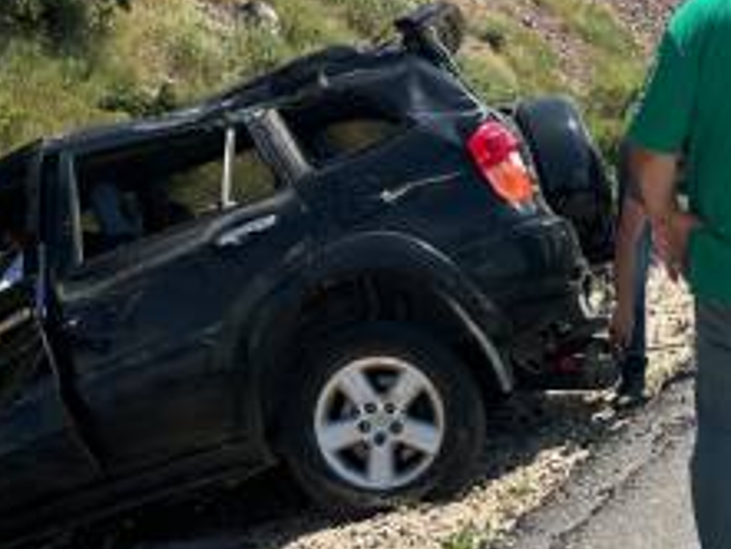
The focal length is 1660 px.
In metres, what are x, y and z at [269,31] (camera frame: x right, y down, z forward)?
(-1.02, -2.60, 17.61)

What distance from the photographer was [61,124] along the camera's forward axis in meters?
13.6

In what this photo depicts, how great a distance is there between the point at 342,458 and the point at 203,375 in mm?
560

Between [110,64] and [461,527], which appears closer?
[461,527]

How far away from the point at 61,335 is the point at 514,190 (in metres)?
1.68

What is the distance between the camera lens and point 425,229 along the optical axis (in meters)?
5.83

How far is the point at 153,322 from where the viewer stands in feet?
19.2

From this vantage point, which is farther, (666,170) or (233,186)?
(233,186)

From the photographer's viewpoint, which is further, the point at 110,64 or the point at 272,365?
the point at 110,64

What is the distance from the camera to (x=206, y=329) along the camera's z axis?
5811 millimetres

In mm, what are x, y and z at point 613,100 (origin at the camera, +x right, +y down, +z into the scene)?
(3509, -2452, 23224)

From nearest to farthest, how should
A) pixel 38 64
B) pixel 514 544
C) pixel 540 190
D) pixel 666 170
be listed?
pixel 666 170
pixel 514 544
pixel 540 190
pixel 38 64

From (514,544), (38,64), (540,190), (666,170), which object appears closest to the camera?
(666,170)

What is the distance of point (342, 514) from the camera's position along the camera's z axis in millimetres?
5890

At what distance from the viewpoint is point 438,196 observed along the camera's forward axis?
19.3 feet

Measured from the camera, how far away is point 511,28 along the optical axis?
2470cm

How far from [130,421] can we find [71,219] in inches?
30.5

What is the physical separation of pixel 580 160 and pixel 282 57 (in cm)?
1084

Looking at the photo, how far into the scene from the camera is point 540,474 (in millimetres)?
6024

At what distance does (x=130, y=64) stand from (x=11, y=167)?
8.91 meters

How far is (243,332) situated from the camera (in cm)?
578

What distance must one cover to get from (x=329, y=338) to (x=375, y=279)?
0.86 ft

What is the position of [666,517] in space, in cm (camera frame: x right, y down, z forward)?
(97, 78, 538)
